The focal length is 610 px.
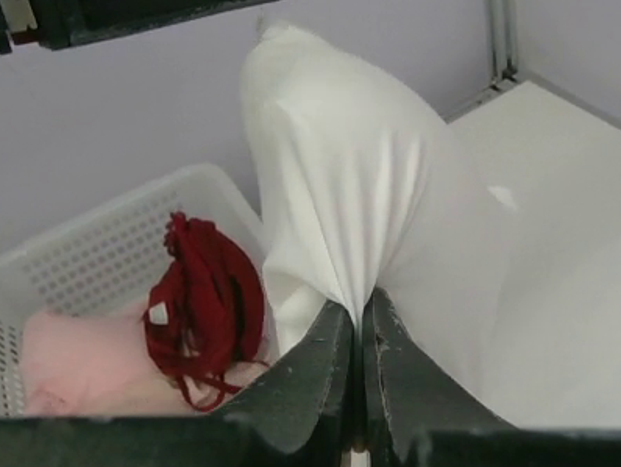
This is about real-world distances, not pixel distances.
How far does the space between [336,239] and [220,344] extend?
0.417 metres

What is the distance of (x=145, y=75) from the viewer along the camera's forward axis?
0.640 meters

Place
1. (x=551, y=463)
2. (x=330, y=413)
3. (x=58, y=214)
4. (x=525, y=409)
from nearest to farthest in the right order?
(x=551, y=463), (x=330, y=413), (x=525, y=409), (x=58, y=214)

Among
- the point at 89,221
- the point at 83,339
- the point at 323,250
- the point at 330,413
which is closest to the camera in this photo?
the point at 330,413

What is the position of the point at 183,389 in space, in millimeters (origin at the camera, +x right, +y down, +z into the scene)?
(-108, 134, 543)

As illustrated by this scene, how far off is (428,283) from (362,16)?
61.7cm

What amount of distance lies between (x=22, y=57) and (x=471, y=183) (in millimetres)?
541

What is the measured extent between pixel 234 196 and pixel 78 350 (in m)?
0.193

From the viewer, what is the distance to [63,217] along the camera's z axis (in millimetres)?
689

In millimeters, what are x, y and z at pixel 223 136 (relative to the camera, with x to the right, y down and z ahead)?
(-98, -112, 718)

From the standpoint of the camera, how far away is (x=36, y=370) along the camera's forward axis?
55.2cm

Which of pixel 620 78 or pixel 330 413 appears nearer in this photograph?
pixel 330 413

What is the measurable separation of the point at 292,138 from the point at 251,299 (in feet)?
1.312

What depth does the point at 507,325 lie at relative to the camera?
530 millimetres

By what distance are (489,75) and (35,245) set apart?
2.013ft

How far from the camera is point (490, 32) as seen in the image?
31.64 inches

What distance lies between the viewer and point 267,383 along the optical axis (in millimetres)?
91

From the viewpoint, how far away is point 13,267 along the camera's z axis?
0.614 metres

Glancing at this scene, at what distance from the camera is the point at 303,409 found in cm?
8.0

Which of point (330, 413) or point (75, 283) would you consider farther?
point (75, 283)

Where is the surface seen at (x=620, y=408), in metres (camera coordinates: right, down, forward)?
(0.239, 0.136, 0.451)

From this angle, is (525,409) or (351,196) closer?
(351,196)

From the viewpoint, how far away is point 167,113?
0.674 meters
